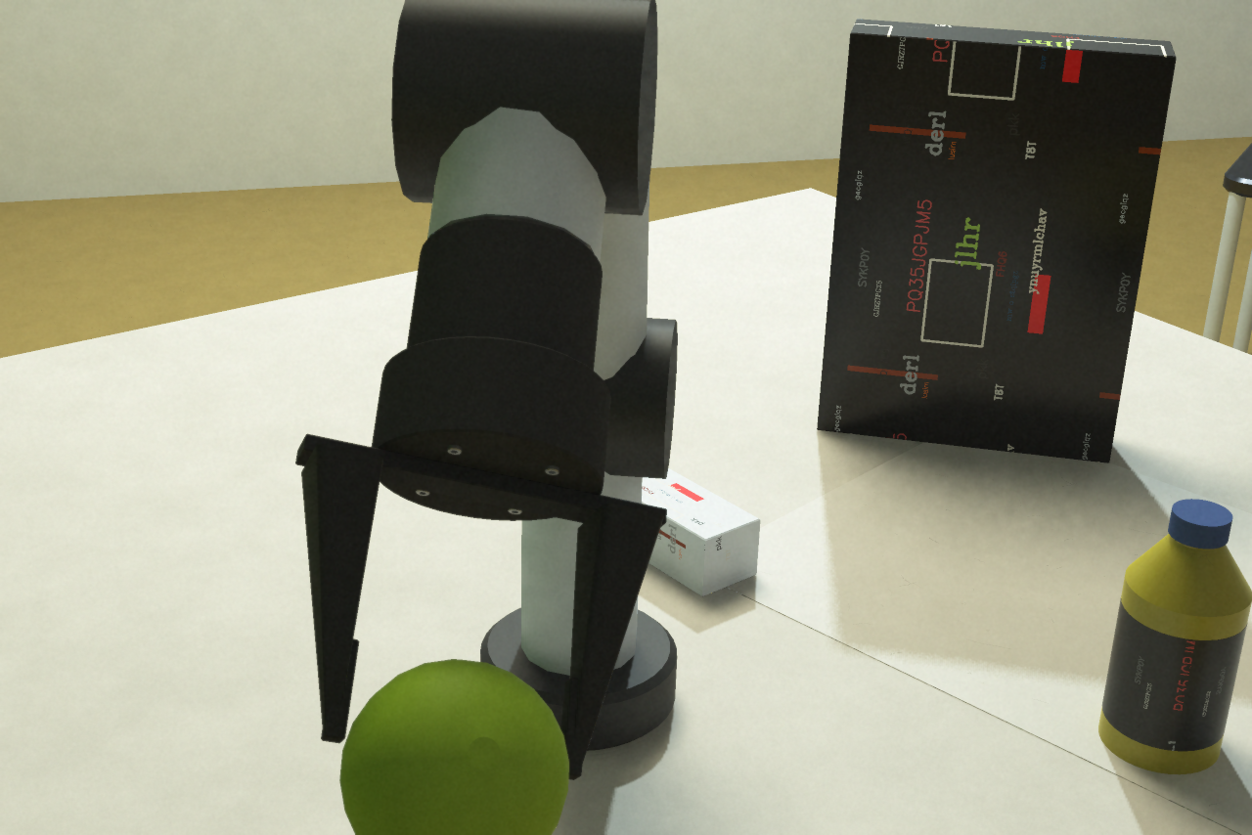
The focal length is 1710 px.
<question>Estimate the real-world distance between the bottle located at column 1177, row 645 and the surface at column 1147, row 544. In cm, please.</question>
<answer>27.1 cm</answer>
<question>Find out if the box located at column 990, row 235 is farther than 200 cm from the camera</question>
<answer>no</answer>
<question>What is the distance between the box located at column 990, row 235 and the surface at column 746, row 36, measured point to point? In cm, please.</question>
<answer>319.4 cm</answer>
